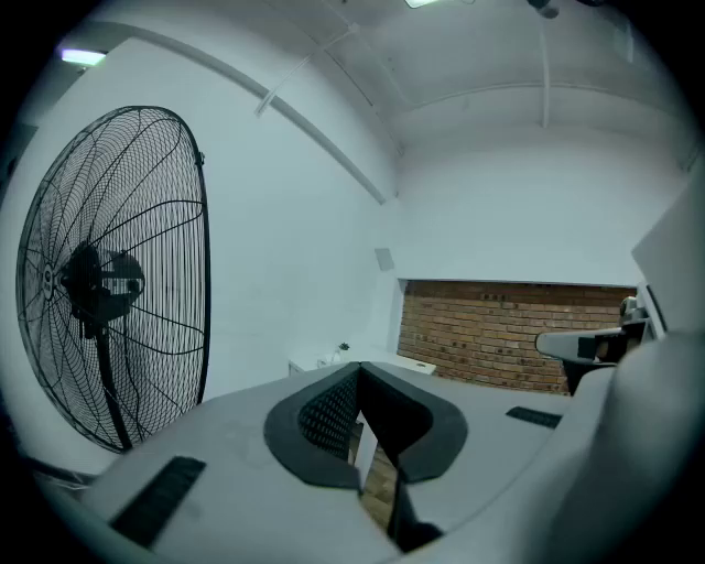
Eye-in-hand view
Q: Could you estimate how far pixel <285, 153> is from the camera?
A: About 28.4 inches.
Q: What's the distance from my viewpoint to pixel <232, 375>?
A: About 22.9 inches.
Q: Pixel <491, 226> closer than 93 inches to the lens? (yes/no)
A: Yes.
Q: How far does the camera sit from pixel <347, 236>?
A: About 44.7 inches.
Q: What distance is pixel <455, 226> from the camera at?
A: About 46.7 inches.
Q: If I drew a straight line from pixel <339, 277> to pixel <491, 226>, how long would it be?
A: About 47.5 inches.
